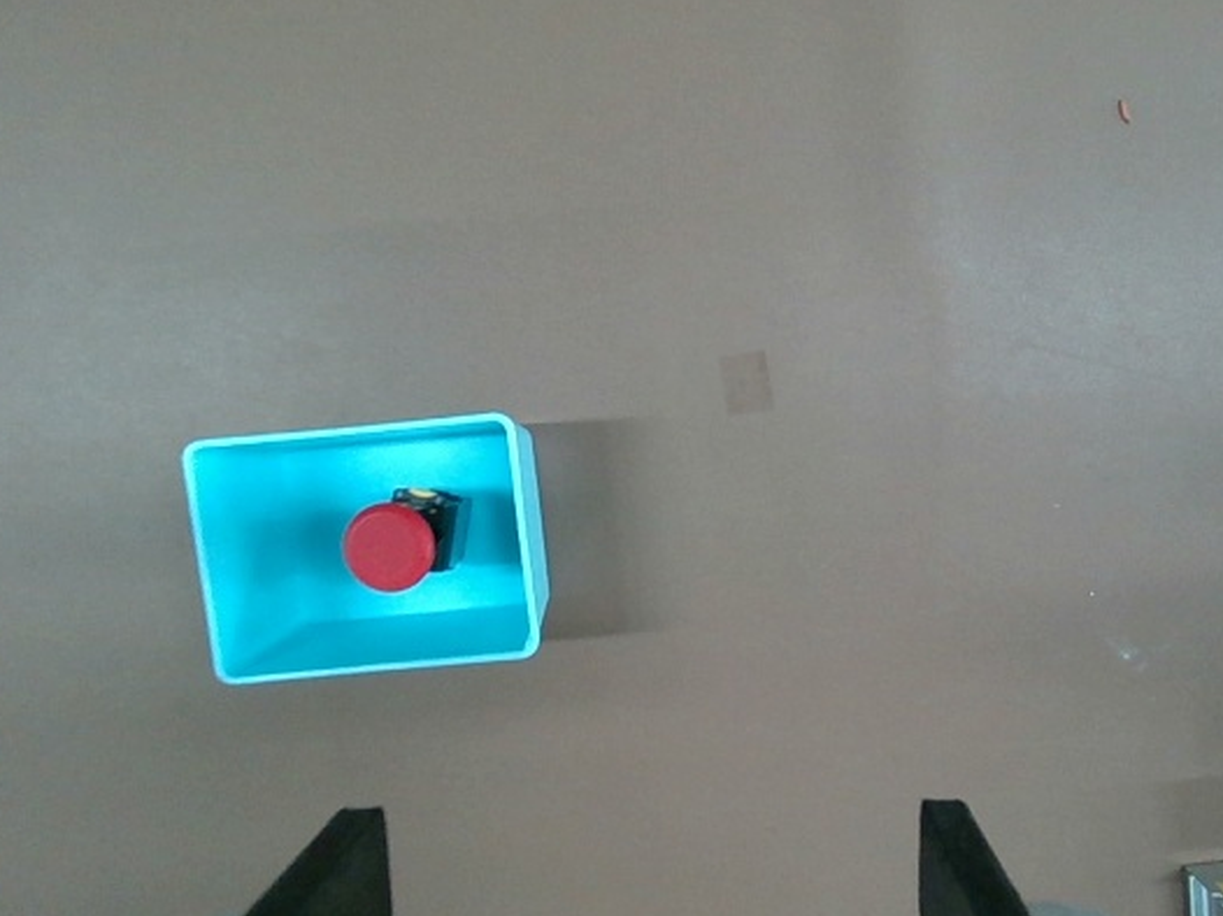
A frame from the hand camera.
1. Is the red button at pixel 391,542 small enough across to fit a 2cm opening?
No
